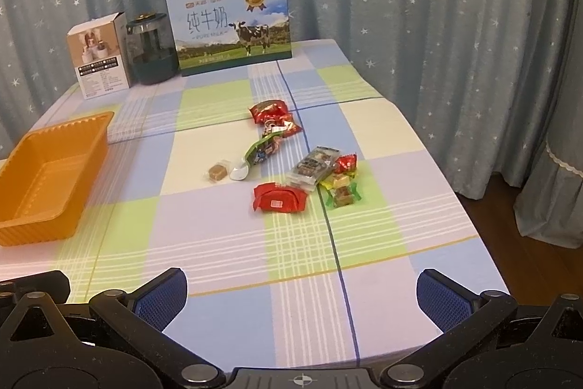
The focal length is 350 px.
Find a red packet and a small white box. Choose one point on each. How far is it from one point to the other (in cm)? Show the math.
Red packet: at (278, 197), depth: about 42.0 cm
Small white box: at (99, 55), depth: about 70.6 cm
Gap in the image plane: about 57.0 cm
Depth gap = 70.6 - 42.0 = 28.6 cm
Distance = sqrt(gap in the image plane^2 + depth gap^2) = sqrt(57.0^2 + 28.6^2) = 63.8 cm
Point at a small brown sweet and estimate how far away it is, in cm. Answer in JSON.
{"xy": [217, 171], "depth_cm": 48.2}
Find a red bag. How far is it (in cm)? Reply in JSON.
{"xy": [269, 112], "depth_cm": 57.9}
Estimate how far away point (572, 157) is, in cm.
100.9
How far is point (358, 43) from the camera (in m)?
1.020
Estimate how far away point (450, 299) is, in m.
0.097
